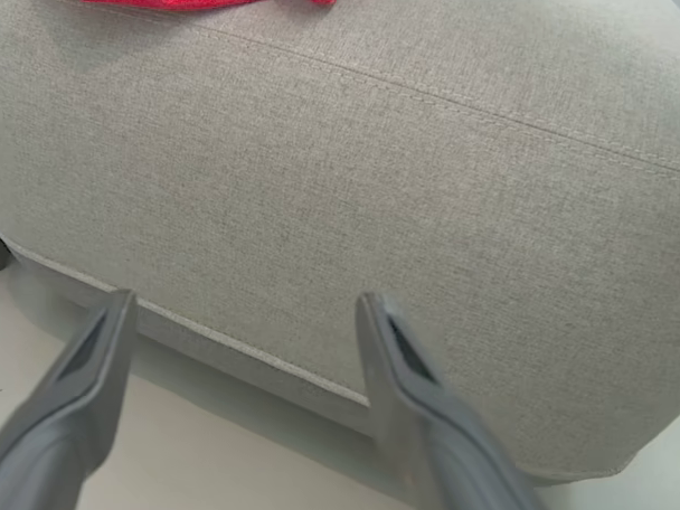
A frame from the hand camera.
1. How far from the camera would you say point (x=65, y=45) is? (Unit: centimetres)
Close to 33.3 centimetres.
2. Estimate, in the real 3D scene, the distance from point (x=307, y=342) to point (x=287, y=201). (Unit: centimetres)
They're about 10.8 centimetres apart.
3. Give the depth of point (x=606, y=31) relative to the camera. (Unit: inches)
Its depth is about 14.6 inches.
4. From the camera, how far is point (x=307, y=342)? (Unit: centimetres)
Estimated at 38.5 centimetres.
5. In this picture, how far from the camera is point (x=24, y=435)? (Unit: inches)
Somewhere near 2.6 inches.
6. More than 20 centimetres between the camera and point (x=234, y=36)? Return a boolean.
True
